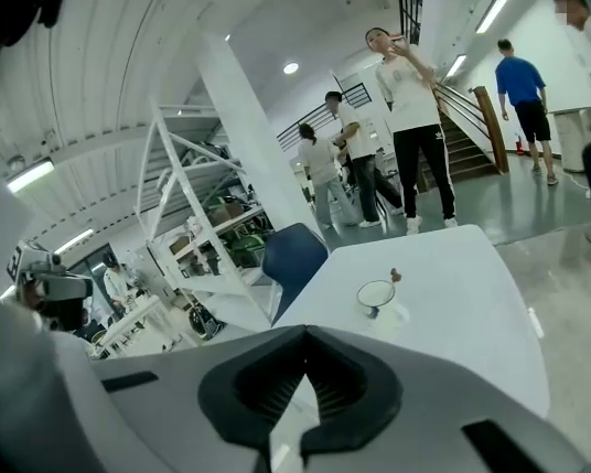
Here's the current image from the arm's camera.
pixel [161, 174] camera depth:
1.227 meters
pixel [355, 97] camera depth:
4.981 meters
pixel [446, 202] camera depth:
0.982 meters
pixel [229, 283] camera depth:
1.300 meters
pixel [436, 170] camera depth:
0.930 meters
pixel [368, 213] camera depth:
2.001 meters
